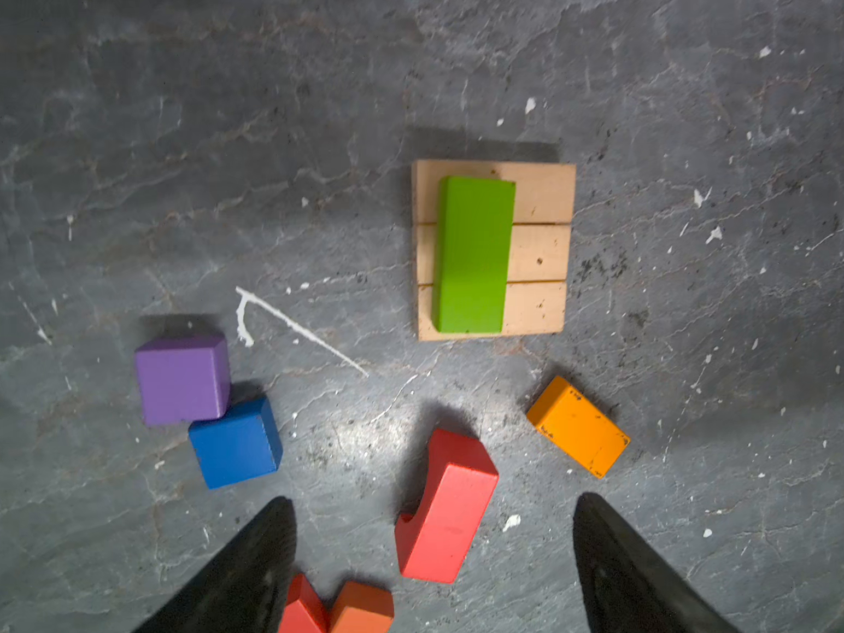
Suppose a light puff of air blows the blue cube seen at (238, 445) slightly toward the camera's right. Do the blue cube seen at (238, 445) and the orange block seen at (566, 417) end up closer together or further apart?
Closer together
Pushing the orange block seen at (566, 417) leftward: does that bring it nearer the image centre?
Yes
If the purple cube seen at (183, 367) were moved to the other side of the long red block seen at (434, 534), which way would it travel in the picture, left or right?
Right
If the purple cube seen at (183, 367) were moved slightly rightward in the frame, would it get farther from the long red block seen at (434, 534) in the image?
No
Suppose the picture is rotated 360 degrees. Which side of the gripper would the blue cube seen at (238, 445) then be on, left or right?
Left
